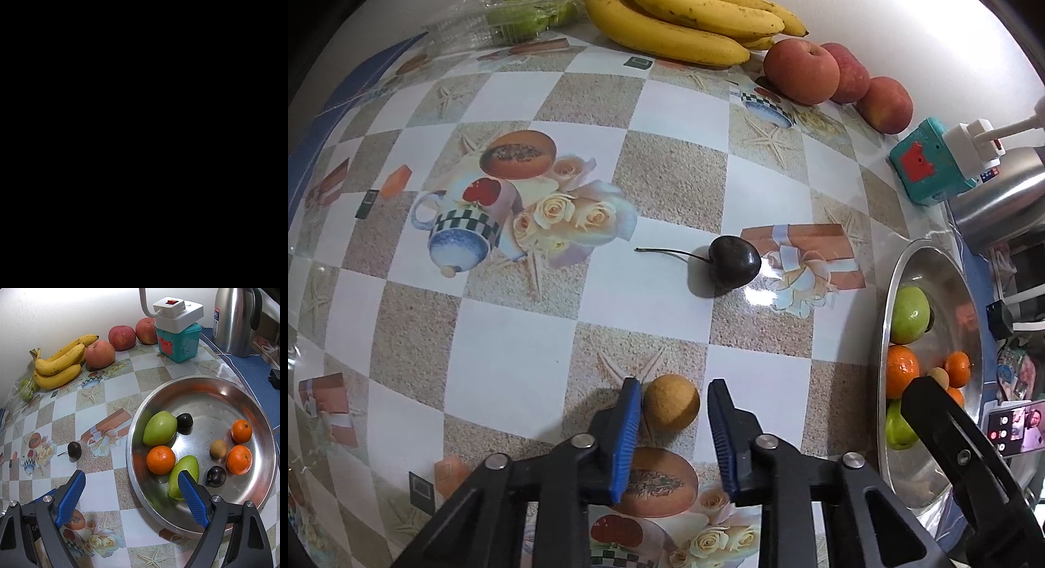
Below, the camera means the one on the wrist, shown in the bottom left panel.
- distance camera the steel bowl near (213, 385)
In millimeters, please. Format: JSON
- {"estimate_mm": 190}
- How much larger is the depth of the teal box near (178, 342) than that of the spot at (56, 502) (millimeters)? Format: JSON
- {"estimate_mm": 145}
- Depth to the spot at (37, 490), please. In millimeters, please. Format: JSON
- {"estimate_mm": 187}
